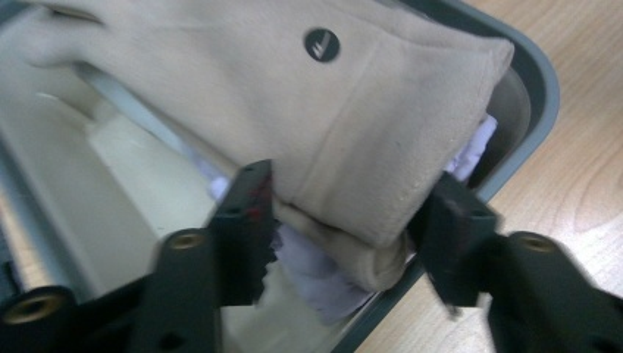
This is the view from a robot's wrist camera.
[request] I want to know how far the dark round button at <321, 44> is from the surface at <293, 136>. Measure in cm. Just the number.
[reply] 3.7
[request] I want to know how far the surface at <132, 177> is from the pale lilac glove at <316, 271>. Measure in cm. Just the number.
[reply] 16.9
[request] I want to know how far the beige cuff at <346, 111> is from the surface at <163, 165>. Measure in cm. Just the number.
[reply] 16.5
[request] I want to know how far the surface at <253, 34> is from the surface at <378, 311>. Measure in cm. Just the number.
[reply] 10.9
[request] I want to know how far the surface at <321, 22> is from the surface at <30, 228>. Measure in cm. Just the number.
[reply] 14.3
